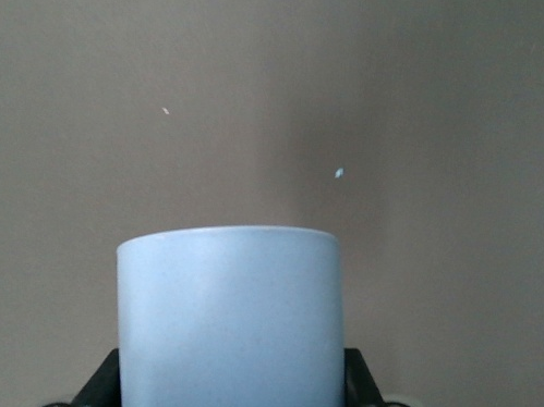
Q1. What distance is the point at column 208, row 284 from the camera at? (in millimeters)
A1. Roughly 107 millimeters

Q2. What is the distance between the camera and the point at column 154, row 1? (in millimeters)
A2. Roughly 350 millimeters

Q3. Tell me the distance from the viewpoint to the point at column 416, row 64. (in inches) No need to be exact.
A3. Roughly 14 inches

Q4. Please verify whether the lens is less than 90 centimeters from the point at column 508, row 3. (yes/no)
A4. Yes

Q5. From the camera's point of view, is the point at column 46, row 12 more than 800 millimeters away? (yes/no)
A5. No

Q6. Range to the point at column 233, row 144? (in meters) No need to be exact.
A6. Roughly 0.35 meters

